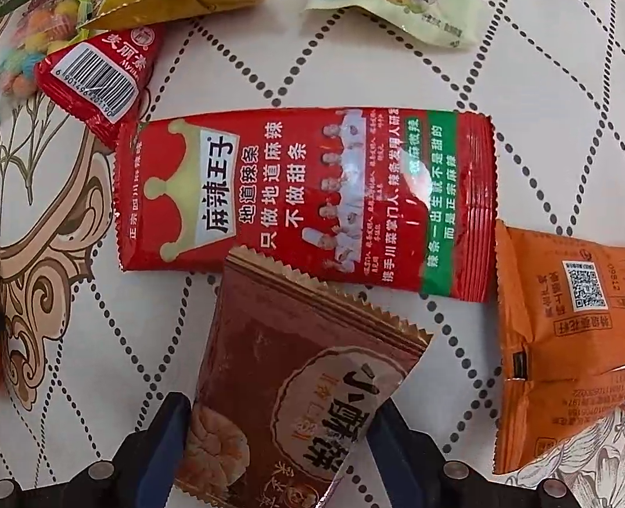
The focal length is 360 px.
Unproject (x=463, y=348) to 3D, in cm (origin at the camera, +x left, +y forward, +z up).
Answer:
(-5.2, 11.1, -3.0)

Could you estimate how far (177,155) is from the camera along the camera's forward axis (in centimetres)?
11.6

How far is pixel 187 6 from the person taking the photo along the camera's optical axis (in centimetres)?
11.9

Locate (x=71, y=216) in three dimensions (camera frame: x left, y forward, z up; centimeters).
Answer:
(11.1, 14.1, 2.2)

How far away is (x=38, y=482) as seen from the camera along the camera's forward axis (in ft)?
0.446

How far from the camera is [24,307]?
5.63 inches

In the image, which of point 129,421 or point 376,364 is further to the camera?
point 129,421

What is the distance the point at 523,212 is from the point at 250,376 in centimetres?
10.6

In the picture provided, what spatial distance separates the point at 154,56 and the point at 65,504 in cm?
17.1

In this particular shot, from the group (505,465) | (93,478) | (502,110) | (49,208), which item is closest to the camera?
(93,478)

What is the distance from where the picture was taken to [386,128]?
0.353 feet

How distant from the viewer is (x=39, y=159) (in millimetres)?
147

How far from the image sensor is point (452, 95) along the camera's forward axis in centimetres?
11.8

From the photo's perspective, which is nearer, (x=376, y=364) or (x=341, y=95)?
(x=376, y=364)

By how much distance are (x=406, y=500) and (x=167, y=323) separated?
0.105 m

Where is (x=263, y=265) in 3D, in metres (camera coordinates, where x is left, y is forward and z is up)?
(0.013, 0.096, -0.003)

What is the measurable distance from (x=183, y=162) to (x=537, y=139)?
5.07 inches

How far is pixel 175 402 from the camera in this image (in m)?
0.100

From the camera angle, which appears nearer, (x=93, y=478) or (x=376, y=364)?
(x=93, y=478)

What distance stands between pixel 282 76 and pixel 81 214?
107mm

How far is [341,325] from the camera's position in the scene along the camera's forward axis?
9.2 centimetres

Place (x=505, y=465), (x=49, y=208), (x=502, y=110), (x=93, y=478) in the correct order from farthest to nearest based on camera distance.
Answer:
(x=49, y=208) → (x=502, y=110) → (x=505, y=465) → (x=93, y=478)

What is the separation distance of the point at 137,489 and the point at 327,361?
0.059 m
